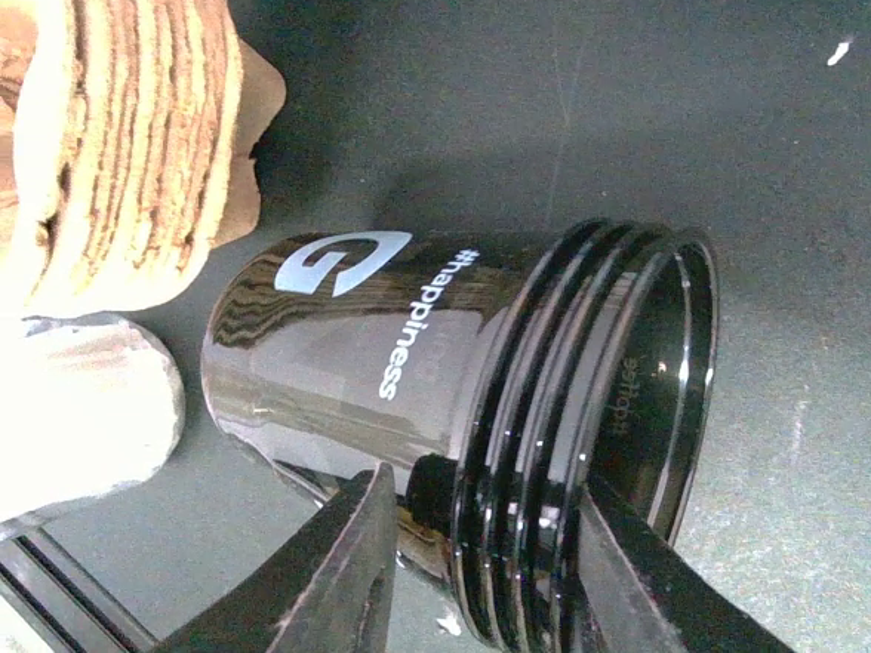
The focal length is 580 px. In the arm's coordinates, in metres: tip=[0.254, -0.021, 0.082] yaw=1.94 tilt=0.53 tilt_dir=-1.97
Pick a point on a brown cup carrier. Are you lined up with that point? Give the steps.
Brown cup carrier: at (129, 134)
Spot straight below the gripper: (479, 502)
Error right in the picture ~ -0.090 m
Error up in the picture ~ 0.068 m
Picture right, in the arm's axes = (cos(yaw), sin(yaw)) = (cos(1.94), sin(1.94)) = (-0.361, 0.933)
Picture up, in the arm's axes = (-sin(yaw), cos(yaw)) = (-0.933, -0.361)
Move = error right * picture right + error up * picture up = -0.090 * (-0.361, 0.933) + 0.068 * (-0.933, -0.361) = (-0.031, -0.109) m
New position = tip + move = (0.254, -0.021) + (-0.031, -0.109) = (0.223, -0.130) m
Distance to move = sqrt((-0.031)**2 + (-0.109)**2) = 0.113 m
Lined up (within 0.02 m)? 0.113 >= 0.02, so no
